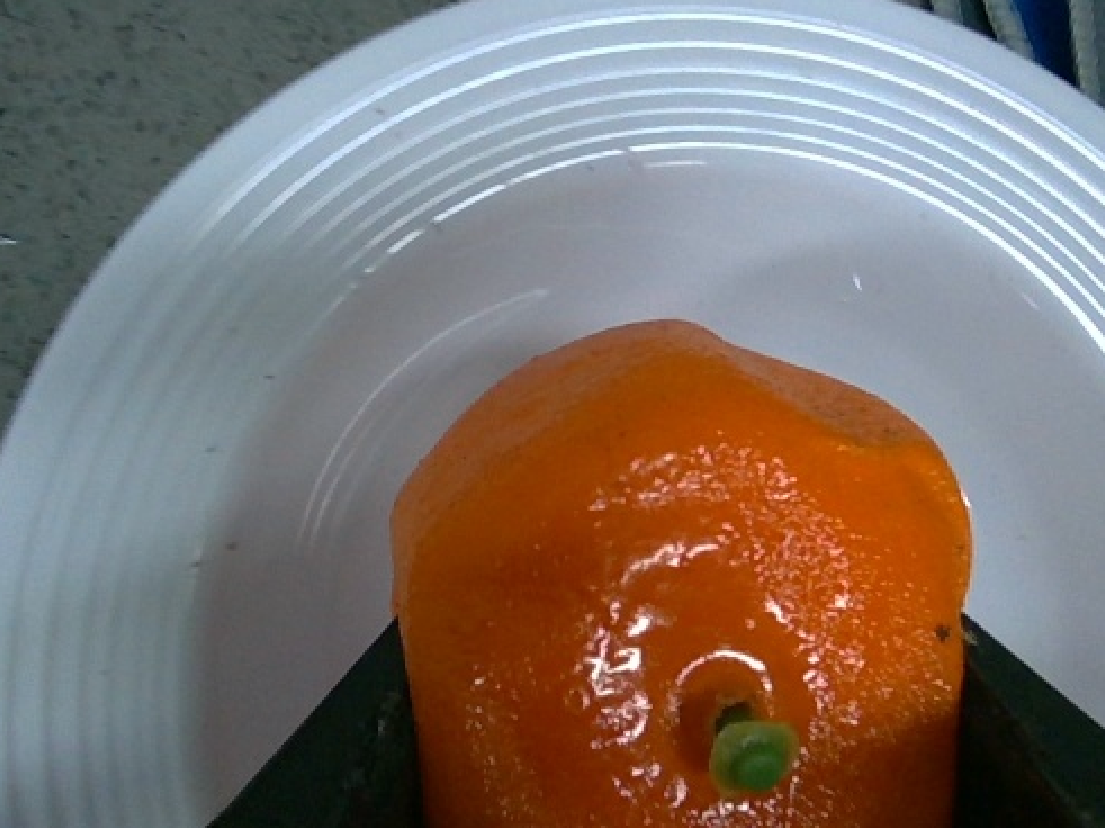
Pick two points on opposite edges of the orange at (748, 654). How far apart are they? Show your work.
Real size ≈ 5.1 cm
Opposite edges: (406, 654), (962, 654)
Size in pixels = 962 - 406 = 556 px
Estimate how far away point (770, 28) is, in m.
0.143
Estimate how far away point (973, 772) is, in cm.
8.2
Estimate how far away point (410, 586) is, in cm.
8.0
